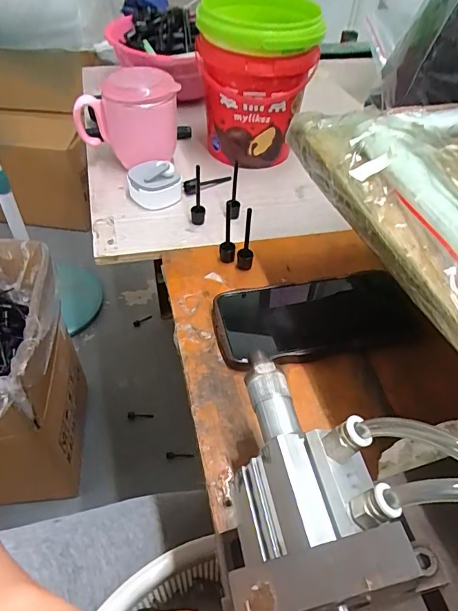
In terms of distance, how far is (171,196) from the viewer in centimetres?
49.5

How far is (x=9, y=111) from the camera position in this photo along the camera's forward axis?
1526mm

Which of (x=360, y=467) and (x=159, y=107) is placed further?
(x=159, y=107)

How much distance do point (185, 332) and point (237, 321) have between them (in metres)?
0.114

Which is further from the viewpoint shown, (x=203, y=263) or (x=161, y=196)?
(x=161, y=196)

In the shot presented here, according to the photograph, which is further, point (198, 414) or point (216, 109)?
point (216, 109)

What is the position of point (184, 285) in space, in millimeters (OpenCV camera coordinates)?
(-41, -17, 408)

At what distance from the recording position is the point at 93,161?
0.563 metres

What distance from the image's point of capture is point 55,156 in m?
1.352

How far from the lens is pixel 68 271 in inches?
50.64

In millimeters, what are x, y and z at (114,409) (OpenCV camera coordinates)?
(-290, 265, 1115)

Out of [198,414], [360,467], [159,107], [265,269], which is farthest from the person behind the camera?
[159,107]

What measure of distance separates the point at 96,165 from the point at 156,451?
708mm

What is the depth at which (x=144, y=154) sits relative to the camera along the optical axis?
0.554 metres

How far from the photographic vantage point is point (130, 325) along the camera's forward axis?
132.1 centimetres

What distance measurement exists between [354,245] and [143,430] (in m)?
0.801

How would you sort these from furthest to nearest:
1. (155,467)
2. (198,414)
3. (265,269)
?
(155,467), (265,269), (198,414)

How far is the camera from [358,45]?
3.107 feet

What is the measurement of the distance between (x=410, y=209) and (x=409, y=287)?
5.0 cm

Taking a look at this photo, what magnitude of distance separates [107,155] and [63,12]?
1143mm

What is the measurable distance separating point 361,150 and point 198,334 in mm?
183

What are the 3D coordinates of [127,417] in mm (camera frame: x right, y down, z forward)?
(-253, 282, 1097)

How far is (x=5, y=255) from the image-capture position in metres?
0.856
